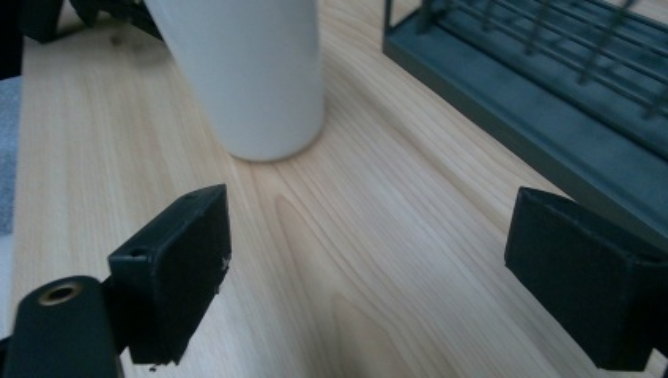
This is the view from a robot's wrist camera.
the surface at (317, 49) distance from viewpoint	16 centimetres
the surface at (68, 46) distance from viewpoint	28 centimetres
the surface at (375, 235) distance from viewpoint	16 centimetres
the surface at (44, 109) distance from viewpoint	23 centimetres
